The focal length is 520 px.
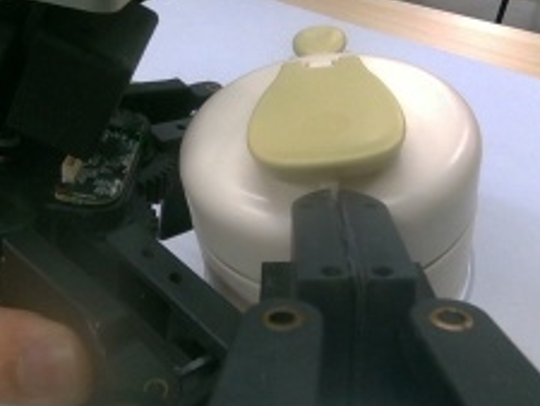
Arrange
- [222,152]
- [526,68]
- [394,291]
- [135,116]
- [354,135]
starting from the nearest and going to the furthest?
[394,291]
[354,135]
[222,152]
[135,116]
[526,68]

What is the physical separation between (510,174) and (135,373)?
0.23 meters

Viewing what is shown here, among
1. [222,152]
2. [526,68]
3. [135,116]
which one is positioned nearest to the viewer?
[222,152]

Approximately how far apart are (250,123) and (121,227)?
1.70 inches

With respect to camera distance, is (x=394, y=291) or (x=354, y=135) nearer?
(x=394, y=291)

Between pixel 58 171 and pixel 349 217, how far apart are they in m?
0.08

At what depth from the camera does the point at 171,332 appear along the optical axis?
0.12 metres

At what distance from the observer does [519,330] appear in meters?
0.21

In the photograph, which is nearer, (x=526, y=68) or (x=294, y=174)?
(x=294, y=174)

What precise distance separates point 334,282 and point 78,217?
7.5cm

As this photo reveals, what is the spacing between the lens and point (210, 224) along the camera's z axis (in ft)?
0.41

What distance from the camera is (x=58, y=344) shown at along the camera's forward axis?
4.21 inches

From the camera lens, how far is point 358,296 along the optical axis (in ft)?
0.24

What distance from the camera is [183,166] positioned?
13.3 cm

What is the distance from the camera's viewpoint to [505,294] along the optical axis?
0.721 ft

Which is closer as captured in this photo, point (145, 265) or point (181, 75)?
point (145, 265)

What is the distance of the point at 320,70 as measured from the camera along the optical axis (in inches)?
4.62

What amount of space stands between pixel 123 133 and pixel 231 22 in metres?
0.34

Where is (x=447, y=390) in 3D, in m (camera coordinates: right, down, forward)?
(0.020, 0.021, 0.057)

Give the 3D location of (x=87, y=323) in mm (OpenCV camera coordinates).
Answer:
(-35, 23, 103)

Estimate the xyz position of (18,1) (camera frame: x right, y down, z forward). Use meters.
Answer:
(-0.050, -0.040, 0.105)

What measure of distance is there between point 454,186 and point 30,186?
0.10m

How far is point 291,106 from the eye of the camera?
0.11 m
